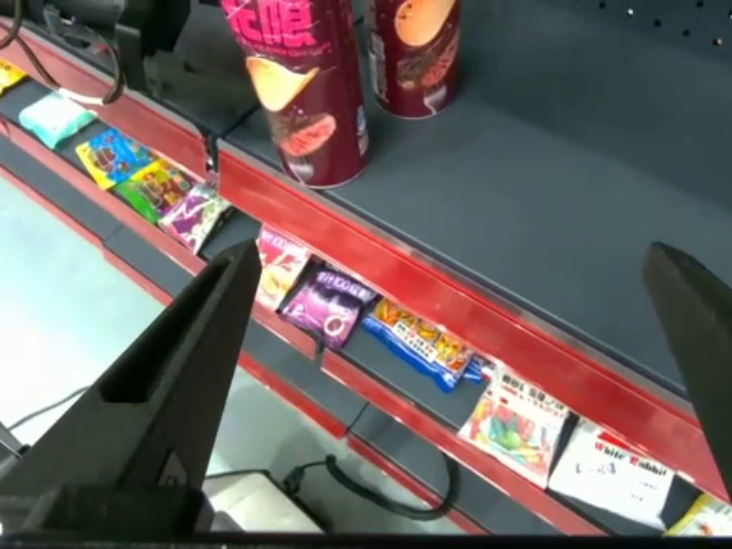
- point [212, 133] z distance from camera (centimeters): 40.6
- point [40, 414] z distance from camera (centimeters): 132.6
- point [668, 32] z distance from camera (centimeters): 40.9
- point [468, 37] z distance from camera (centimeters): 44.0
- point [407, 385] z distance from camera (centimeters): 71.1
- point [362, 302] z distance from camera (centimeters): 77.2
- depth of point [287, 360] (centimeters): 118.6
